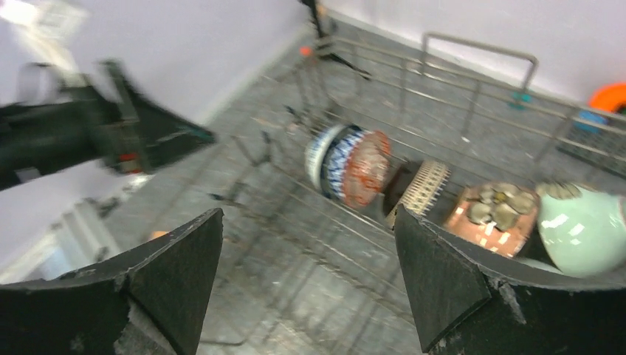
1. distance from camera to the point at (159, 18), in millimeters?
598 millimeters
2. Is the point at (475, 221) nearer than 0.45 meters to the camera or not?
yes
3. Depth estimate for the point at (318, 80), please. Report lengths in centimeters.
69.6 centimeters
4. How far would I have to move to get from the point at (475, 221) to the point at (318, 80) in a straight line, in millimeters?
467 millimeters
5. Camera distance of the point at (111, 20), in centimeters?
54.5 centimeters
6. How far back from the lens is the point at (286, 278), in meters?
0.504 meters
